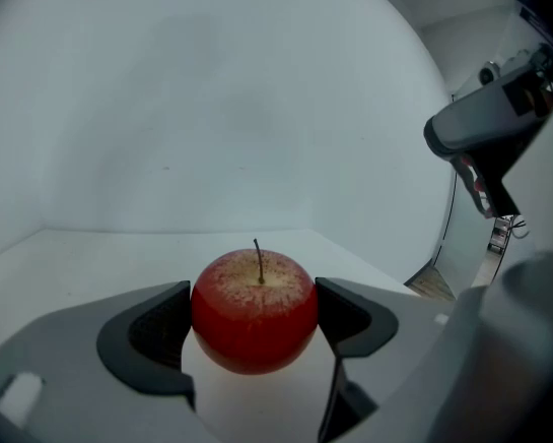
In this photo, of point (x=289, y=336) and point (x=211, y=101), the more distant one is point (x=211, y=101).
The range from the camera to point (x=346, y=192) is 51.3 cm.
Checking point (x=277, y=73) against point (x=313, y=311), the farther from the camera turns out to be point (x=277, y=73).
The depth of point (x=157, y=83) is 19.7 cm.
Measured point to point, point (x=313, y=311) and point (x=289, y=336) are 2.2 cm apart.
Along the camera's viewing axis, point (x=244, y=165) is 34.8 cm out.
